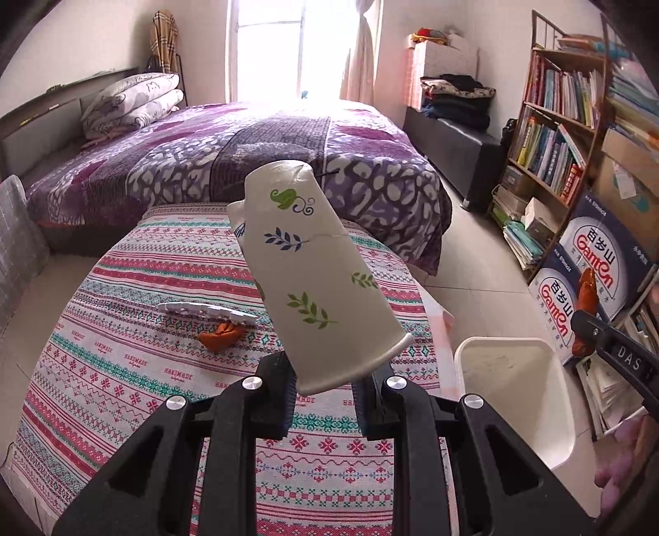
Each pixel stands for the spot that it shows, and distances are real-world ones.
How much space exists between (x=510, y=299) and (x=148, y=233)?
1.085 metres

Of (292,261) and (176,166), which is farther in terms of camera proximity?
(176,166)

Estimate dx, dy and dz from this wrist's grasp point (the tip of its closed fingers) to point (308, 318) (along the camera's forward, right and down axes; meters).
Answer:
(-0.052, -0.005, -0.021)

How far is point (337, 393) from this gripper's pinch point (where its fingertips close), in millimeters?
156

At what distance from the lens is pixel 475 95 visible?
1.211 metres

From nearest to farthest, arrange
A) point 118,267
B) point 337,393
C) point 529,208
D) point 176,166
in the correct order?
point 337,393 → point 118,267 → point 176,166 → point 529,208

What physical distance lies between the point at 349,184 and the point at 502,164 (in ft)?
3.190

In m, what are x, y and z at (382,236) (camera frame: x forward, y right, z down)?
(0.555, 0.128, -0.083)

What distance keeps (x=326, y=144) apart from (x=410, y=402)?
2.111ft

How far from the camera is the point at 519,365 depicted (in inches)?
13.37

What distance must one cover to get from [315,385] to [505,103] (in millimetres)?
1924

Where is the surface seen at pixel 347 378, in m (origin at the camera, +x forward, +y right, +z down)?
(0.072, 0.007, 0.032)

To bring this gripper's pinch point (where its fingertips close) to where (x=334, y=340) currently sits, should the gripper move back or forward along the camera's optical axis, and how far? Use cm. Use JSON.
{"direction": "back", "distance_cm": 5.5}

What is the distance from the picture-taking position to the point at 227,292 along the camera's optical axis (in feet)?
1.109

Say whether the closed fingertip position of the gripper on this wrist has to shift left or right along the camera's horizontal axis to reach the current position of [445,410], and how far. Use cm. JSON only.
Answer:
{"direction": "right", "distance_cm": 4.0}

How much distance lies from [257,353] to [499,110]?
1.939 metres

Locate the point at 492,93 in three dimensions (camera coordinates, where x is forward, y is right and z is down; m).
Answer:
(1.150, 1.188, -1.270)

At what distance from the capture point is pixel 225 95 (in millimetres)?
1975

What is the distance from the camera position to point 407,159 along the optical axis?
0.558 meters

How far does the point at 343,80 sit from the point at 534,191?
1.886 metres

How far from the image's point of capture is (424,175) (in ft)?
1.714

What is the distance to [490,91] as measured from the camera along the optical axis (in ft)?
3.766

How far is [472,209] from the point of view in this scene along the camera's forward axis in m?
1.169

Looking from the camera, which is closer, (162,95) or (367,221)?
(367,221)

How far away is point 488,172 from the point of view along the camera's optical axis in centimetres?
97.9

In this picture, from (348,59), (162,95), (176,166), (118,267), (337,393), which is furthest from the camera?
(348,59)

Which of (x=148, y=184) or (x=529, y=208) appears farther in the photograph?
(x=529, y=208)
